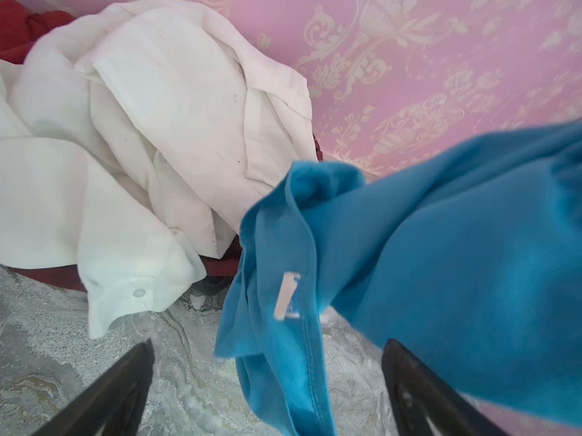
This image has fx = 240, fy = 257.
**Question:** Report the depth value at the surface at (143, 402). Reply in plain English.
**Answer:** Somewhere near 83 mm.

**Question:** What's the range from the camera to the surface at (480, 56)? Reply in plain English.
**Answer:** Maybe 454 mm.

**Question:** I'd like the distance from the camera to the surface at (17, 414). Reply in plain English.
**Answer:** The depth is 195 mm.

